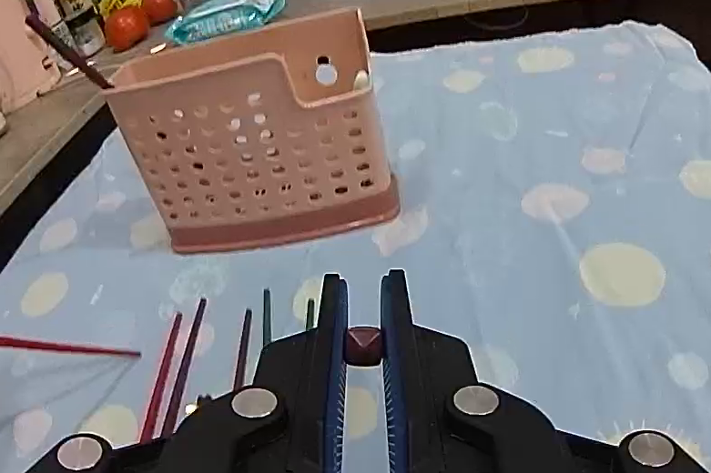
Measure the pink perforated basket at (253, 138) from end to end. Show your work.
Actual size ~ 16.1 cm
Opposite edges: (229, 35), (275, 244)
Apparent size = sqrt((275 - 229)**2 + (244 - 35)**2) = 214 px
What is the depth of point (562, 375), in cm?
27.0
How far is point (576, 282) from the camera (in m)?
0.318
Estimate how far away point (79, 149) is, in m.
0.682
